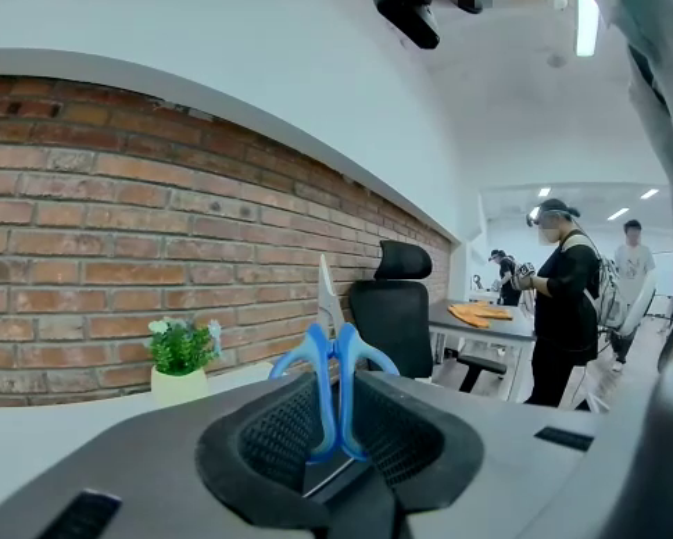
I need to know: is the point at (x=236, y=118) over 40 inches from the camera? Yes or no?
no

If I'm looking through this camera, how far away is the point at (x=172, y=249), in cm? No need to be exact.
43 centimetres

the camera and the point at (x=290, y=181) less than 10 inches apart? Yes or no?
no

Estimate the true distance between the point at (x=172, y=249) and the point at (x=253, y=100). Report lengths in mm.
414 millimetres

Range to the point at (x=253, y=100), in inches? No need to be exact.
16 inches

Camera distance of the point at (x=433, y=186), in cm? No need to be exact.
145 centimetres

